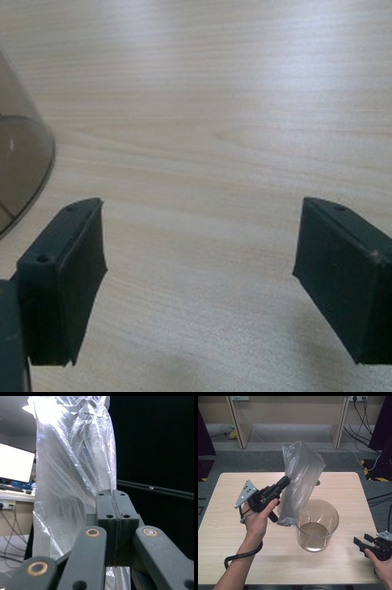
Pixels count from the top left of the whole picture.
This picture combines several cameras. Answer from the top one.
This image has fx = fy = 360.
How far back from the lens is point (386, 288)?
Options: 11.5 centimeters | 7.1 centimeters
7.1 centimeters
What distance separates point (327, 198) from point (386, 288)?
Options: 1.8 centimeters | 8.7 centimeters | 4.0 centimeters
8.7 centimeters
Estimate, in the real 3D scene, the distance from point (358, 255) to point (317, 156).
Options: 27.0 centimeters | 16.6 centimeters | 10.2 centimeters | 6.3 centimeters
10.2 centimeters
